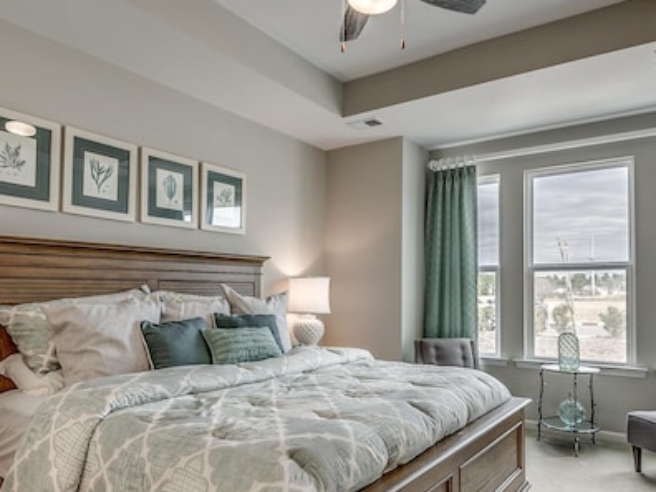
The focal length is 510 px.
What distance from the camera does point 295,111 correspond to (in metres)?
4.20

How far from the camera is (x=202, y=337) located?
9.38 ft

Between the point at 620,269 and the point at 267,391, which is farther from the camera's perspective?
the point at 620,269

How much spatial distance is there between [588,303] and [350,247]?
2.22 m

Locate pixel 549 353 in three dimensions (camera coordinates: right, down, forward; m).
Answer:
(2.02, 0.99, 4.55)

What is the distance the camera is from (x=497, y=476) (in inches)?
101

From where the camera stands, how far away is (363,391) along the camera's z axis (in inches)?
92.5

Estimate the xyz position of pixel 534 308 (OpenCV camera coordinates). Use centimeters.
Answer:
(191, 59, 466)

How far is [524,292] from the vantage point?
4688 millimetres

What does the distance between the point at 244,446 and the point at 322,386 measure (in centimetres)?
101

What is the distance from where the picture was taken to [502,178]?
4.89m

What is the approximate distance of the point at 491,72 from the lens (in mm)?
3598

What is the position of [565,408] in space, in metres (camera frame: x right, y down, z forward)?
(1.94, 1.33, 4.06)

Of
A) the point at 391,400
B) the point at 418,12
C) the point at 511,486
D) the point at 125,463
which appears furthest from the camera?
the point at 418,12

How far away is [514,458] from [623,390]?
76.9 inches

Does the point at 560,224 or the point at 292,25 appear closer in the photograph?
the point at 292,25

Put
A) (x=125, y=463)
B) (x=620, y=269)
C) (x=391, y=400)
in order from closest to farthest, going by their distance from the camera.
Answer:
(x=125, y=463)
(x=391, y=400)
(x=620, y=269)

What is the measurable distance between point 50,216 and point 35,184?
196 millimetres

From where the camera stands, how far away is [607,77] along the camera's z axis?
354 centimetres

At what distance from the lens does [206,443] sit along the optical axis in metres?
1.56

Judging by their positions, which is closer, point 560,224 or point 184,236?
point 184,236

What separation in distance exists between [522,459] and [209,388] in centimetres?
189

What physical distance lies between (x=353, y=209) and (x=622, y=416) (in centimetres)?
298
